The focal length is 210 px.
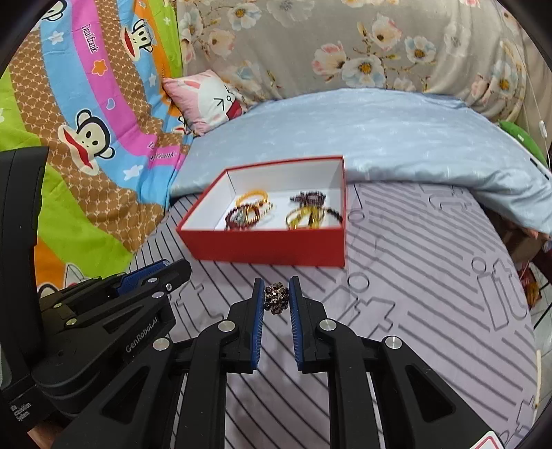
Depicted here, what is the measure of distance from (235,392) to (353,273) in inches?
7.35

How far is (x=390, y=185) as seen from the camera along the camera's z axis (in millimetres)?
342

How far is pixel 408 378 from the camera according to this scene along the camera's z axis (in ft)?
0.14

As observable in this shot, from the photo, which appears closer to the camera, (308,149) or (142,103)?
(308,149)

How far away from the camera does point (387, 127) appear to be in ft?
1.59

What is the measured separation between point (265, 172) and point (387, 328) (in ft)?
1.07

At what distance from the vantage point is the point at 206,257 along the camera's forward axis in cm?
30.8

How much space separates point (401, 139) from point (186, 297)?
553 millimetres

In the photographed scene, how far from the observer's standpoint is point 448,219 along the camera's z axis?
9.92 inches

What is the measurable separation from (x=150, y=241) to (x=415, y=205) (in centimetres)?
50.2

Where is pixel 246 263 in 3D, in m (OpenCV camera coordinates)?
(-0.043, 0.043, 0.291)

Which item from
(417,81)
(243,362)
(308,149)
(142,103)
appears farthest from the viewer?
(417,81)

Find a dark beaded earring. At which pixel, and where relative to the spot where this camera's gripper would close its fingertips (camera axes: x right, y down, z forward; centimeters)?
(276, 298), offset (-0.2, 0.0, -1.5)

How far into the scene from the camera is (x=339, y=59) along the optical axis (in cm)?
74.0

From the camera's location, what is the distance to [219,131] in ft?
2.60

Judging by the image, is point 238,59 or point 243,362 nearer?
point 243,362

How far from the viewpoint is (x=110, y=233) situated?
37.7cm

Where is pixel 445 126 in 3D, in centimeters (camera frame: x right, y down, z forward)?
(54.2, -33.9, 46.3)
